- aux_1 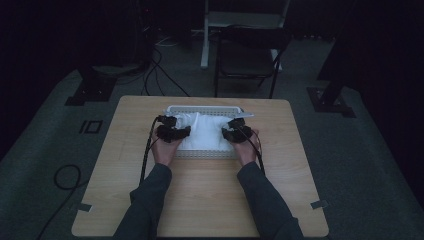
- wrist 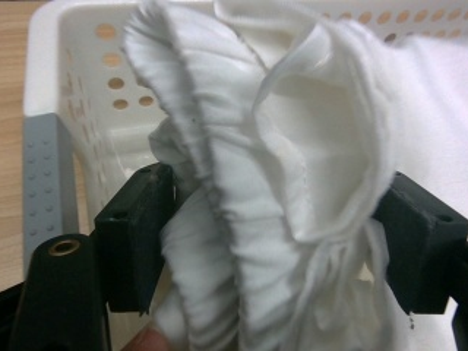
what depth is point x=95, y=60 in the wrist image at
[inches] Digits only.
6.3

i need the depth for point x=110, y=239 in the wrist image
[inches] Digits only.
2.7

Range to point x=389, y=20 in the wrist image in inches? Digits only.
7.9

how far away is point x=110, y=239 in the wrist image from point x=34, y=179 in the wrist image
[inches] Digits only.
1.8

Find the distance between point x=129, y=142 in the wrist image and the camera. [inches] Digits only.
7.9

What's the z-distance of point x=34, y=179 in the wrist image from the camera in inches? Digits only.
3.8

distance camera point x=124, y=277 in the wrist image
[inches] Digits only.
2.7

